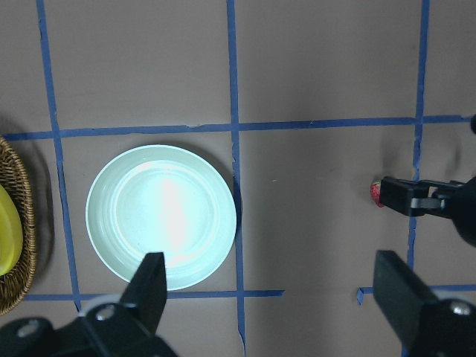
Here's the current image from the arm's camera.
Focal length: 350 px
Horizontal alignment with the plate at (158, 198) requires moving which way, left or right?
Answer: left
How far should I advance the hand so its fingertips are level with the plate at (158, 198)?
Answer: 30.0 centimeters
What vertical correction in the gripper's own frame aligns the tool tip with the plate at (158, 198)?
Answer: down 5.4 centimeters
